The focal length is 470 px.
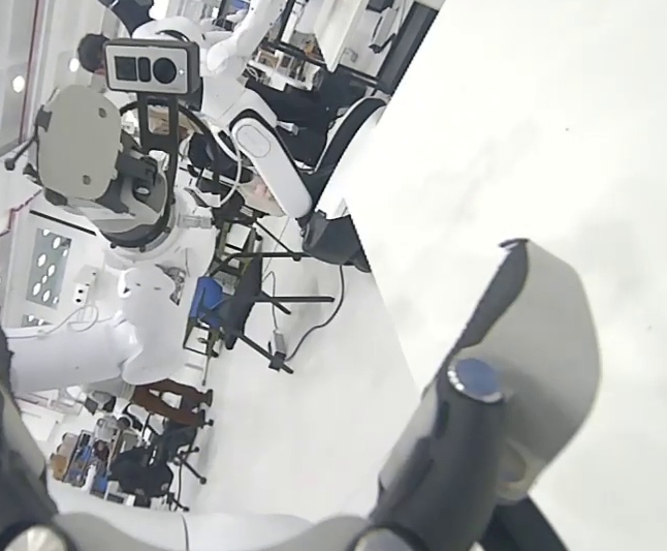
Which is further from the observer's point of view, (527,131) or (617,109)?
(527,131)

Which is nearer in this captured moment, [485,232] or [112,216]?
[112,216]

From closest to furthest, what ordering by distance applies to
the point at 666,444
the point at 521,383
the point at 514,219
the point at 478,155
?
1. the point at 521,383
2. the point at 666,444
3. the point at 514,219
4. the point at 478,155

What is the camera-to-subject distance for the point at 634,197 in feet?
0.849

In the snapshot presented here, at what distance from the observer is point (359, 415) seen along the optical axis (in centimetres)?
185.4

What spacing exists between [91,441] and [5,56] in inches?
145.49

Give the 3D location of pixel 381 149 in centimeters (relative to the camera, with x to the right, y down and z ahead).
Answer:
(5.8, -17.3, 63.1)

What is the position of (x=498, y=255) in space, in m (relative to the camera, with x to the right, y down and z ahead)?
(0.109, -0.016, 0.342)

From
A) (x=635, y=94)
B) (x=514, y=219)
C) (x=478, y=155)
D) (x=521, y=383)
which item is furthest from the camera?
(x=478, y=155)

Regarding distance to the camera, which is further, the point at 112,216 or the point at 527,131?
the point at 527,131

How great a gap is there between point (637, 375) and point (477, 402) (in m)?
0.183

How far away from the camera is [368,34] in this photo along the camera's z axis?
258.7cm

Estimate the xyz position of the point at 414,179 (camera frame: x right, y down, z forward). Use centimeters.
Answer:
(8.1, -10.5, 50.7)

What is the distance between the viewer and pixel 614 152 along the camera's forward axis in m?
0.277

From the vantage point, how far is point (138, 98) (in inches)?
12.03

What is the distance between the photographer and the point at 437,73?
52.4 cm

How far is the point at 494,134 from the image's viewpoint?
387 mm

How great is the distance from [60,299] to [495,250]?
5.528 meters

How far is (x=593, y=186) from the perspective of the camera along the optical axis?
28.4 centimetres

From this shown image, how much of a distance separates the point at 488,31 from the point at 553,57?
0.395 ft

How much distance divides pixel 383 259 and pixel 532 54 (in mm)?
239

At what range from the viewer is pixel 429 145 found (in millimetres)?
493

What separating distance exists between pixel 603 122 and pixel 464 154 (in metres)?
0.141
